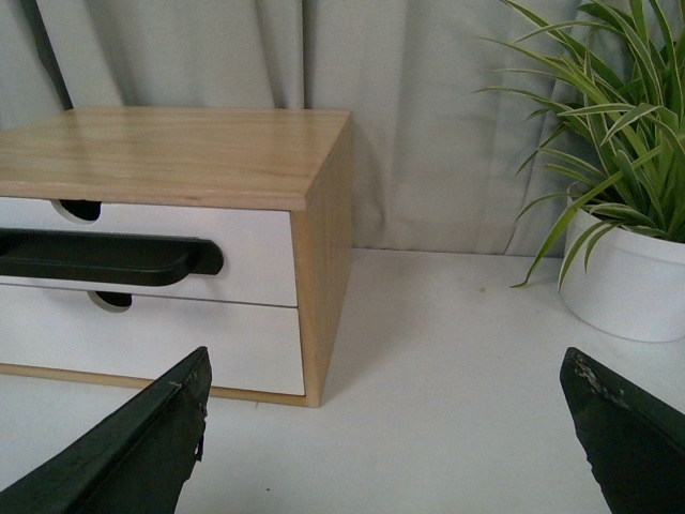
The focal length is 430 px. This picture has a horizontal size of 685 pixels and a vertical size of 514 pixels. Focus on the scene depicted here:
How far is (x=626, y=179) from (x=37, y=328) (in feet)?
1.90

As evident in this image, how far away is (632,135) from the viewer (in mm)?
403

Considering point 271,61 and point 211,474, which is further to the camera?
point 271,61

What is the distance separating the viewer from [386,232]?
24.18 inches

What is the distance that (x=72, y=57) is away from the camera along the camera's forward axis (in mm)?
512

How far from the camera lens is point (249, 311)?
0.33 m

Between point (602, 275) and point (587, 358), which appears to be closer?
point (587, 358)

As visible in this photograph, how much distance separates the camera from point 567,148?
49.6cm

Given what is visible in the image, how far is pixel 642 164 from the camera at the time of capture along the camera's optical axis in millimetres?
411

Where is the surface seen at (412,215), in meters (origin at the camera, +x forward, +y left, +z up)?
(0.594, -0.097, 0.064)

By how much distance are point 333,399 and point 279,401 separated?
49 millimetres

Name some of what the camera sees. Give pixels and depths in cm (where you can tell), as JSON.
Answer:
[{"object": "cabinet", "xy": [321, 257]}, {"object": "handle", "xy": [106, 259], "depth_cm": 29.5}]

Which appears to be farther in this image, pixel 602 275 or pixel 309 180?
pixel 602 275

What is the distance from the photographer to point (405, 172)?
558mm

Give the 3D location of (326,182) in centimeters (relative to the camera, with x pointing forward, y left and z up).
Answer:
(35.5, 1.3, 6.6)

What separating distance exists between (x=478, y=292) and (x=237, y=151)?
1.133ft

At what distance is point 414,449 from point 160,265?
0.25 meters

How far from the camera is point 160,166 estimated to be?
32.7 cm
